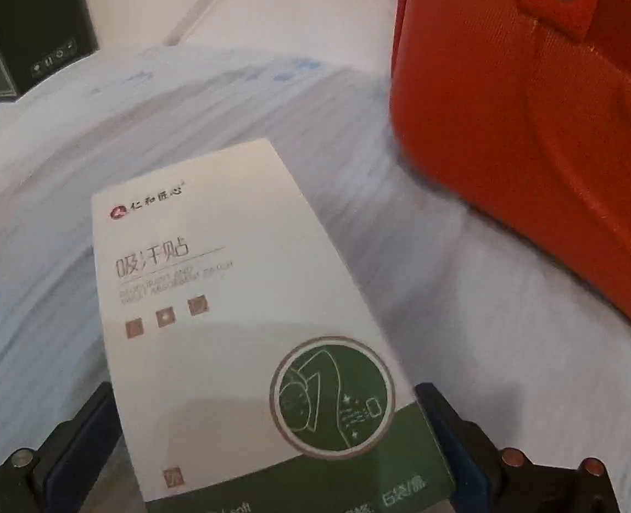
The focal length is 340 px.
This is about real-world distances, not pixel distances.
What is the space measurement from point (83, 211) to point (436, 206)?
0.566 feet

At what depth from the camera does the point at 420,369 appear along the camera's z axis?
109mm

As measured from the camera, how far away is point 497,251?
0.142 meters

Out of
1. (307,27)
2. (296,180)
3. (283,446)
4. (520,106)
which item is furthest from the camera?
(307,27)

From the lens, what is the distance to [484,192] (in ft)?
0.428

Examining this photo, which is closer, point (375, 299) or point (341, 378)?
point (341, 378)

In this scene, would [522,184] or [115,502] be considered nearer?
[115,502]

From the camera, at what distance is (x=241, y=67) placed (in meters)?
0.231

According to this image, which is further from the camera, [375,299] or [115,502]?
[375,299]

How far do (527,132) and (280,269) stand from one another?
10.0cm

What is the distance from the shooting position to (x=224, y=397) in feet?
0.228

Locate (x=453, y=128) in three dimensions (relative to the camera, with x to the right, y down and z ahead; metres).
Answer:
(0.055, -0.050, 0.117)

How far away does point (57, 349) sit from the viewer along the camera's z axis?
0.325ft

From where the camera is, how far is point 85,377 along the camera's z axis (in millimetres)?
95

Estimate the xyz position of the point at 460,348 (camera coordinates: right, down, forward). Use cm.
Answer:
(5.5, 3.3, 11.4)

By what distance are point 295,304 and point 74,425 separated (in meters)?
0.069

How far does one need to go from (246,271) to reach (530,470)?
92 mm

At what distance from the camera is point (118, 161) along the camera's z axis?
0.524ft

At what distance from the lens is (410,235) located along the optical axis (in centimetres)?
14.1

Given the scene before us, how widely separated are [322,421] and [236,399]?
0.020 m

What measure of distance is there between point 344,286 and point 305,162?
0.307 feet

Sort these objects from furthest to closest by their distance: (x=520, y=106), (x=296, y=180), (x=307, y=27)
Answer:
1. (x=307, y=27)
2. (x=296, y=180)
3. (x=520, y=106)

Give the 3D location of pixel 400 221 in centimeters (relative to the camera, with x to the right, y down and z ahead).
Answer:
(3.8, -1.6, 14.5)
